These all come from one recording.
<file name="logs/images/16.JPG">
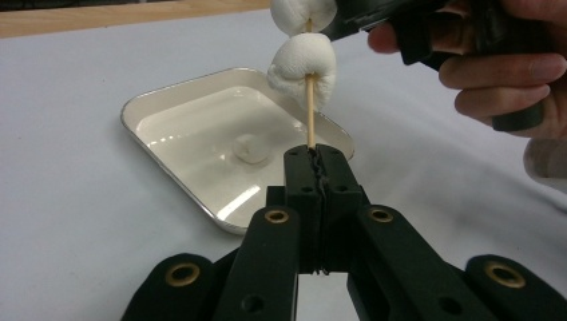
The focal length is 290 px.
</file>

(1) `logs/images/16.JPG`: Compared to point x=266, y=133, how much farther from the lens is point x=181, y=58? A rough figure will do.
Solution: around 5 cm
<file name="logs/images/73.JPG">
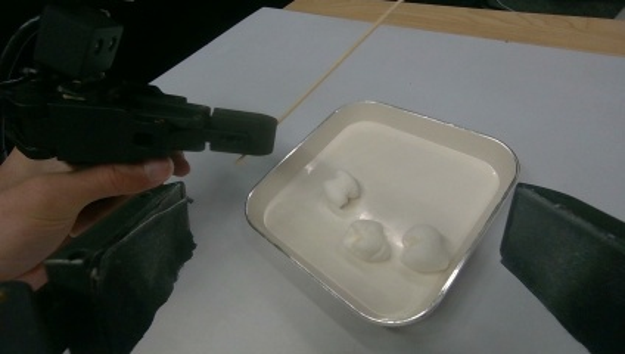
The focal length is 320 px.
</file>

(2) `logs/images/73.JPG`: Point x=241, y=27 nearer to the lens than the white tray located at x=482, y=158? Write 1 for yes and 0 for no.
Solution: 0
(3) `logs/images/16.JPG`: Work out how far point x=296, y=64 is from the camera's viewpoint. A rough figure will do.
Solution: around 15 cm
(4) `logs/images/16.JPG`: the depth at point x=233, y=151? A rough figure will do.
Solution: around 24 cm
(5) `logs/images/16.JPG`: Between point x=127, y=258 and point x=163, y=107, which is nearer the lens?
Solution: point x=127, y=258
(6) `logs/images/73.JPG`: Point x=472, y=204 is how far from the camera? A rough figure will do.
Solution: around 21 cm
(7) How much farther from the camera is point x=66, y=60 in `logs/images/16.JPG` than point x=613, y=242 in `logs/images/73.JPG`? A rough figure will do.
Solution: 21 cm
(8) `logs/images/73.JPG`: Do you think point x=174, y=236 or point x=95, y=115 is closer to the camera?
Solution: point x=174, y=236
